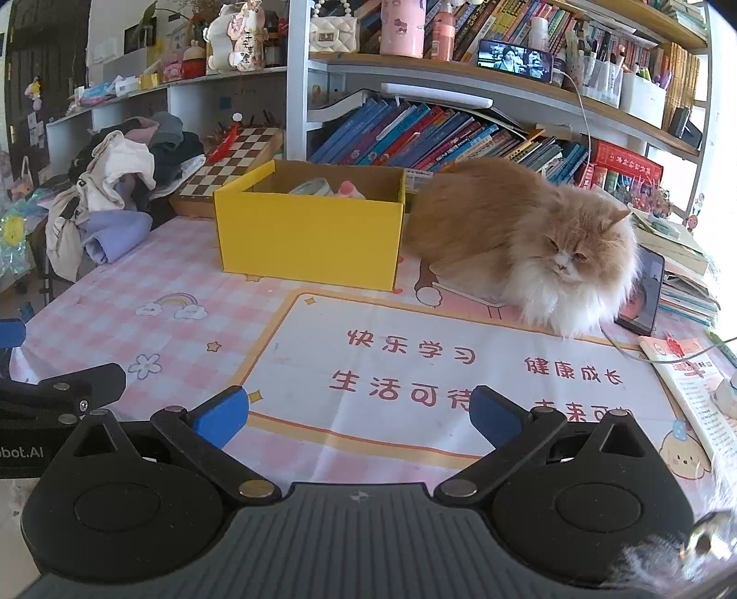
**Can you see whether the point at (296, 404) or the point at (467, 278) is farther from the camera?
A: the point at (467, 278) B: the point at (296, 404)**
A

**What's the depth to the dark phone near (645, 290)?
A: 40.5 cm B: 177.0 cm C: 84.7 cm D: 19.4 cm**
A

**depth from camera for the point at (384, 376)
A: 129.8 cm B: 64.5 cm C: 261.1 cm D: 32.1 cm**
D

